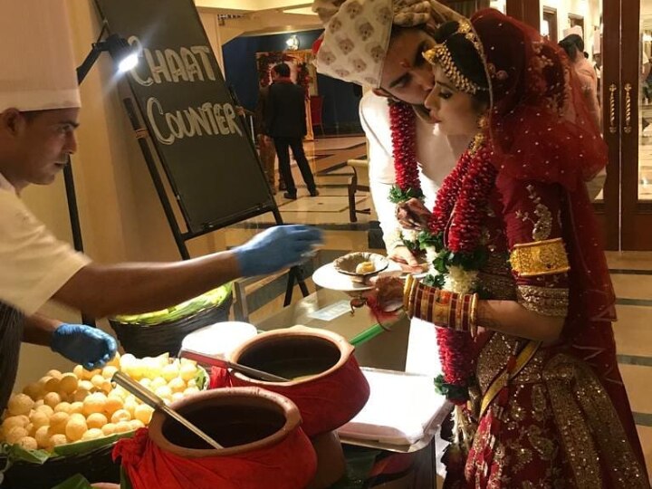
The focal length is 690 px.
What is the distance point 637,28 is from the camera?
4973mm

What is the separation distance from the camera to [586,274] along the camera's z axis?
1374mm

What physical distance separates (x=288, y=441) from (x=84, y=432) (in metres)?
0.49

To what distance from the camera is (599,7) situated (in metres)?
5.09

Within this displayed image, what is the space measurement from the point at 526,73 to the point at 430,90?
0.35 meters

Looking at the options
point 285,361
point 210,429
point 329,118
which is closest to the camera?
point 210,429

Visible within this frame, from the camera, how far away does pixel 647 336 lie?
379 centimetres

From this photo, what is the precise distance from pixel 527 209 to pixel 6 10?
98 centimetres

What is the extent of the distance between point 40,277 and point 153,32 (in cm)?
220

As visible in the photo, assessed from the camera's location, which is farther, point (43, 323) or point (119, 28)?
point (119, 28)

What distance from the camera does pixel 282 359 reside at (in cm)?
130

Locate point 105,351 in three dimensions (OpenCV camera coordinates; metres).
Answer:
(-0.49, 0.24, 1.54)

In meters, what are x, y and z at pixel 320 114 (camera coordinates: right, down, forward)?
(-0.12, -2.61, 13.80)

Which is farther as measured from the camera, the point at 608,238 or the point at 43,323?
the point at 608,238

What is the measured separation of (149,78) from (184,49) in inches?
12.1

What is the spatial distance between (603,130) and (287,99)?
421 centimetres

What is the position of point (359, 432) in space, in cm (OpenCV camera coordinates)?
(6, 35, 127)

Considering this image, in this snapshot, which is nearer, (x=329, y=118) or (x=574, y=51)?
(x=574, y=51)

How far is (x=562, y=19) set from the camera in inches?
213

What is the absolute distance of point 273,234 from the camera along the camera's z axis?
1211 mm

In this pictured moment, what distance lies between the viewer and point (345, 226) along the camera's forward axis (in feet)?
21.7

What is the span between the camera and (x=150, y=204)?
3229 millimetres

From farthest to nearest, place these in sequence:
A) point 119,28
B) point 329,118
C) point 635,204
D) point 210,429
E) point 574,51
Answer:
point 329,118, point 635,204, point 574,51, point 119,28, point 210,429
